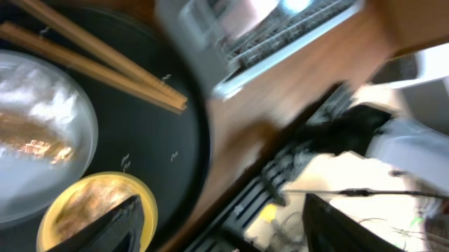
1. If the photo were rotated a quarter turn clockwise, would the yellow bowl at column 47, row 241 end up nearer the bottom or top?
Top.
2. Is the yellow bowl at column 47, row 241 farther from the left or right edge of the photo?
Right.
